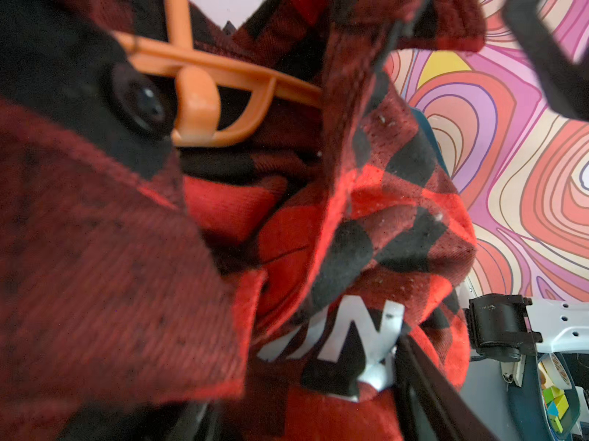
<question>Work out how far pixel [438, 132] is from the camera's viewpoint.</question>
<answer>around 24.7 inches</answer>
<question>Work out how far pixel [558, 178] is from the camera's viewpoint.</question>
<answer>around 20.0 inches</answer>
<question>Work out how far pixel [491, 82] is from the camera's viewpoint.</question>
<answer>around 20.9 inches</answer>
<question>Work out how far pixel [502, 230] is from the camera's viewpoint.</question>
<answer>around 23.7 inches</answer>
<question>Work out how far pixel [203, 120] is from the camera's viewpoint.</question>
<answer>around 2.7 inches</answer>
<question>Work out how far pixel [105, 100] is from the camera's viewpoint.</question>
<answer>around 1.9 inches</answer>
